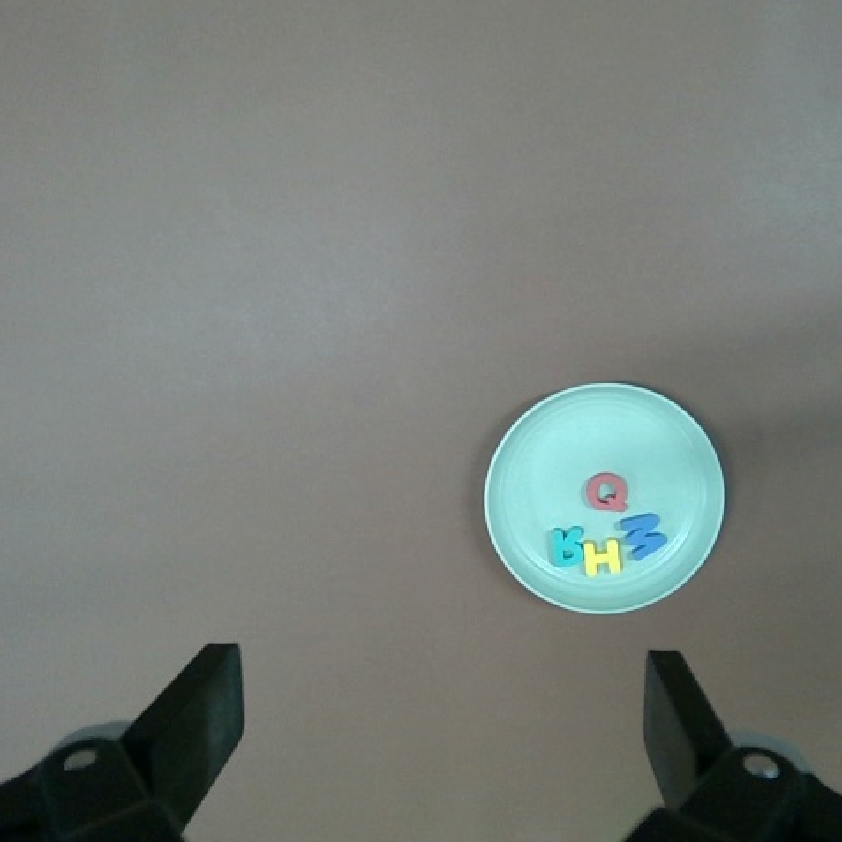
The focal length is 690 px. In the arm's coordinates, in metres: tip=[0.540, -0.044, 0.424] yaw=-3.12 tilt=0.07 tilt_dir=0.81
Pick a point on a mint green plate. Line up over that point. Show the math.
Mint green plate: at (599, 428)
Going straight down, the gripper lands at: (501, 430)
Gap right in the picture: about 0.083 m
Gap up in the picture: about 0.001 m
Picture right, in the arm's axes = (cos(yaw), sin(yaw)) = (cos(-3.12), sin(-3.12)) = (-1.000, -0.022)
Picture up, in the arm's axes = (-sin(yaw), cos(yaw)) = (0.022, -1.000)
Move = gap right * picture right + gap up * picture up = 0.083 * (-1.000, -0.022) + 0.001 * (0.022, -1.000) = (-0.083, -0.003) m
Goal = tip + move = (0.540, -0.044) + (-0.083, -0.003) = (0.457, -0.047) m
Distance to move = sqrt((-0.083)^2 + (-0.003)^2) = 0.083 m
Lined up already (within 0.02 m)? 0.083 >= 0.02, so no
